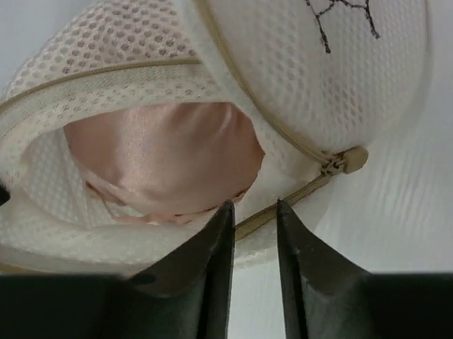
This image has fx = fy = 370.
Prompt: is the gripper right of the dusty pink bra located at [163, 162]
Write 1 for yes and 0 for no.
Response: 1

Prompt: How far forward along the gripper's pointing direction does the dusty pink bra located at [163, 162] sit relative to the gripper's fingertips?
Response: 29 mm

